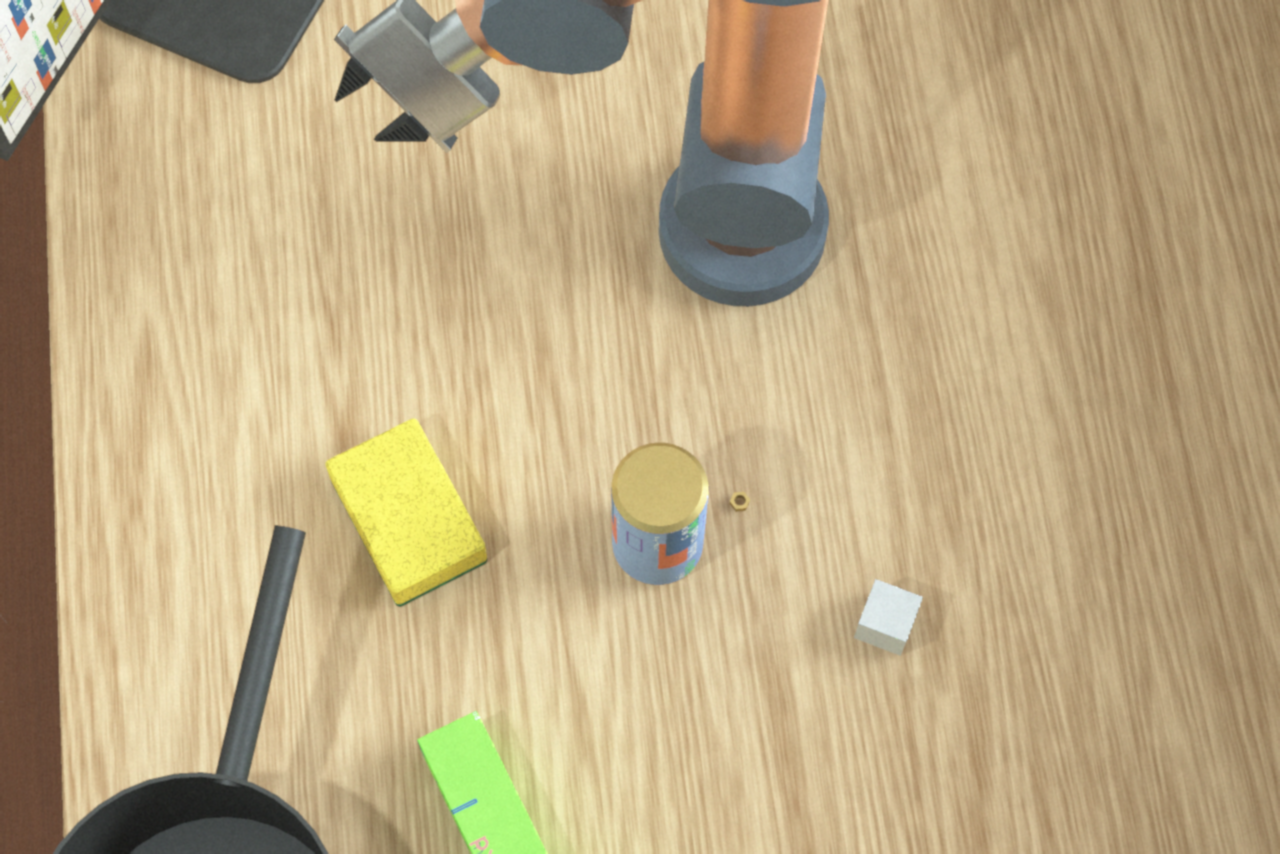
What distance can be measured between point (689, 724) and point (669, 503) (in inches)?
6.81

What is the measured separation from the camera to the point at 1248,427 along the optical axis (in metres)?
1.68

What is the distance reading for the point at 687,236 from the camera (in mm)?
1700

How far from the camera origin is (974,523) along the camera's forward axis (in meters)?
1.65

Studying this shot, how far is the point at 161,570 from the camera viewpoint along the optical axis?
5.372 ft

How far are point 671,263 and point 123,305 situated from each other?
16.39 inches

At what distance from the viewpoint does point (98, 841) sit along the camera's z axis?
58.92 inches

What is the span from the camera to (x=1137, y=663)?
1.62 m

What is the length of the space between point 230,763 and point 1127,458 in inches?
27.06

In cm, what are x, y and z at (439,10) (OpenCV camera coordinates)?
(-16.1, -33.4, 181.3)

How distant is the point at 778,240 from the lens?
1628mm

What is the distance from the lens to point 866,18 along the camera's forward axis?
5.946 feet

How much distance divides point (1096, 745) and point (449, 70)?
65.4 cm

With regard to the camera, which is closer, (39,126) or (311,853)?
(311,853)

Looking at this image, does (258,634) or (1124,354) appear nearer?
(258,634)

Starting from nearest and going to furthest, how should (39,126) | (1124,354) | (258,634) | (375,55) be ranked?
1. (258,634)
2. (375,55)
3. (1124,354)
4. (39,126)

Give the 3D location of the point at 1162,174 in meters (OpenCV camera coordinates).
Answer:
(0.407, -0.197, 1.762)
